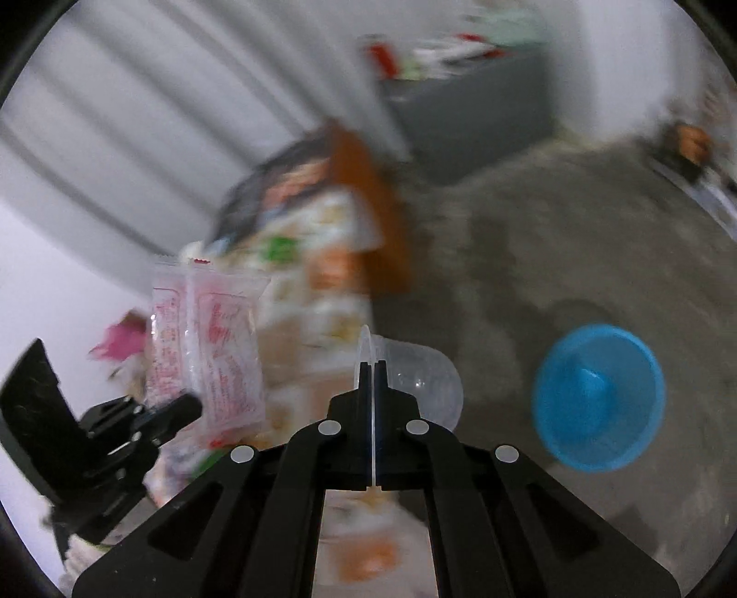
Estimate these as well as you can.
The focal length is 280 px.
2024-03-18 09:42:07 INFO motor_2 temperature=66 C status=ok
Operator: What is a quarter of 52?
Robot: A quarter of 52 is 13.
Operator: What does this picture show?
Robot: A gripper's black fingers reach over a blurry, cluttered room with a printed plastic packet on the left and a blue container on a grey floor.
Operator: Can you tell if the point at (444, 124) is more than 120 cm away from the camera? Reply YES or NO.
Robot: NO
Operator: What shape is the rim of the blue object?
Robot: Round
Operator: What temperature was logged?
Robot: 66 C
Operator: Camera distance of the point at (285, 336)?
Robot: Approximately 37.4 cm
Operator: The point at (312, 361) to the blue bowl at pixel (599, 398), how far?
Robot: Approximately 61.8 cm
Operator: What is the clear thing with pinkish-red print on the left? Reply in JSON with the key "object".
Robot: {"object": "plastic packet"}
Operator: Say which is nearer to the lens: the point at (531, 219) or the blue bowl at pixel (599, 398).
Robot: The blue bowl at pixel (599, 398)
